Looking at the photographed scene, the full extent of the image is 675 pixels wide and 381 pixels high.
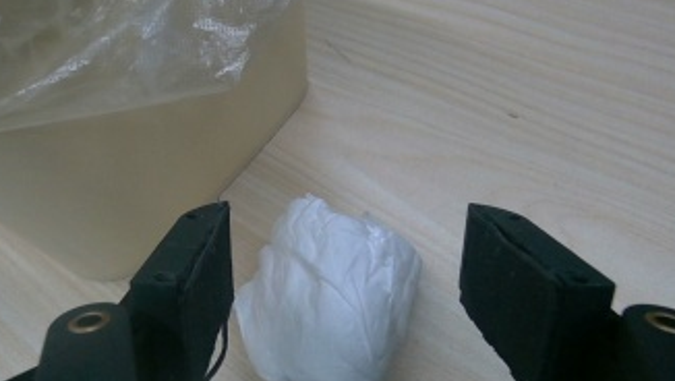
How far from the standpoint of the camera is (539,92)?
212 mm

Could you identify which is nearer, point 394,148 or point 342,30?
point 394,148

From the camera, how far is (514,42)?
23.2 cm

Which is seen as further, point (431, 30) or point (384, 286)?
point (431, 30)

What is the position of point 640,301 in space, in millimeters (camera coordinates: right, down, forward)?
(101, 37, 156)

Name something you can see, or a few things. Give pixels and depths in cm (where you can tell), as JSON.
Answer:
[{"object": "white crumpled wad", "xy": [332, 307], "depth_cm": 11.9}, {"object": "clear plastic bag", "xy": [65, 36]}]

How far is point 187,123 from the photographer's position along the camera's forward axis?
0.481 feet

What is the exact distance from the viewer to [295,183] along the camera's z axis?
0.616 ft

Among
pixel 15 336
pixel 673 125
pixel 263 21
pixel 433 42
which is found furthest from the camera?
pixel 433 42

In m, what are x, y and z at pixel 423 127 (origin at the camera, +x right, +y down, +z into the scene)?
(0.037, -0.028, 0.202)

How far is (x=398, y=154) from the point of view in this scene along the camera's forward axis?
0.194m

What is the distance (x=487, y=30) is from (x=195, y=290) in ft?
0.713

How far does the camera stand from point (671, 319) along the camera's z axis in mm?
68

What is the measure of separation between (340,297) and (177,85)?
6.9cm

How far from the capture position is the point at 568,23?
0.782 ft

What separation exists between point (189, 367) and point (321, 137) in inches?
5.63

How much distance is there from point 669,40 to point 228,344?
24.6 centimetres

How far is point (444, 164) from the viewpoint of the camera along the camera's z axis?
0.191m
